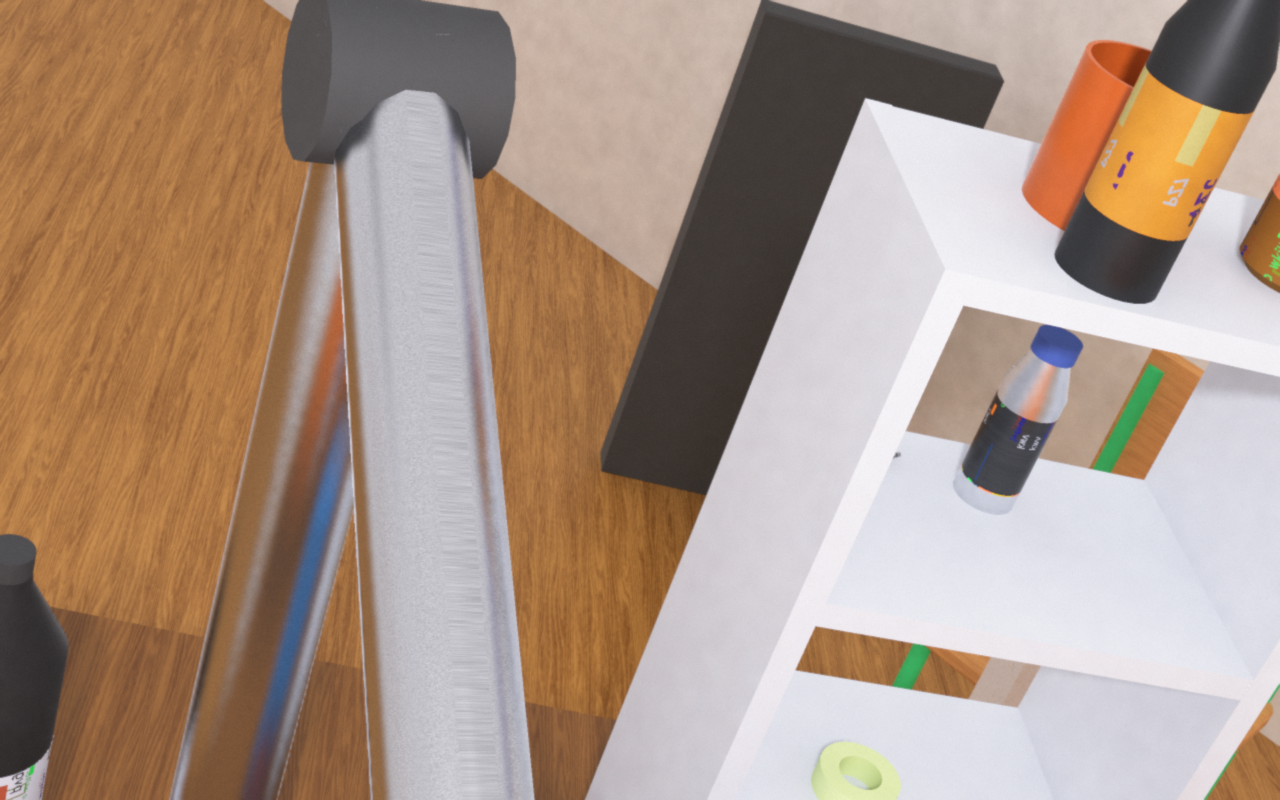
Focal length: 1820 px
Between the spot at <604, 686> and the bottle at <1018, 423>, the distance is 1.95 metres.
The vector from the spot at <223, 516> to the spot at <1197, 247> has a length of 2.30 metres.
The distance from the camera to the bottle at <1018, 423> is 1.16 metres.
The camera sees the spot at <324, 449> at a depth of 0.95 metres.
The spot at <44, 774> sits 1.22 metres from the camera.
